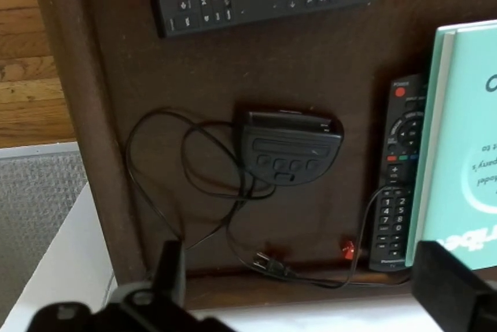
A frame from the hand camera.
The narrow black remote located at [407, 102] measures 3.4cm across.
